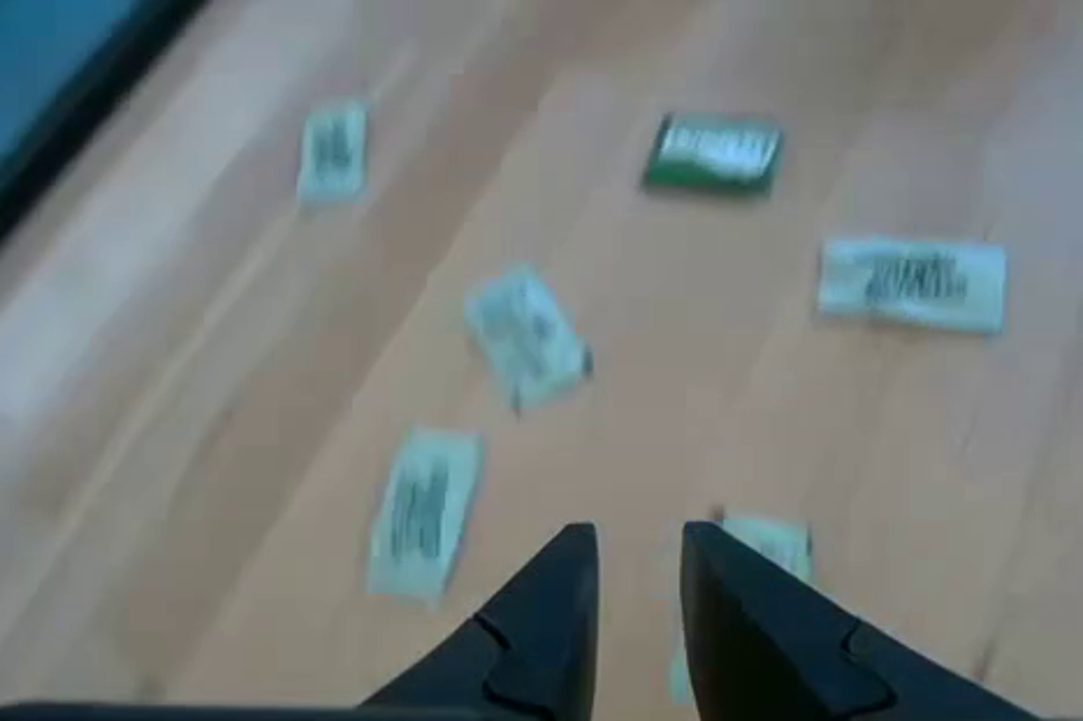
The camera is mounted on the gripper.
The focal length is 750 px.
Prompt: Please say whether the thin paper packet at (x=534, y=348) is too wide for gripper fingers that open to 2 cm.
Response: yes

Prompt: quick one: does the thin paper packet at (x=534, y=348) move right or left to get to the pale green packet at (x=921, y=281)?
Response: right

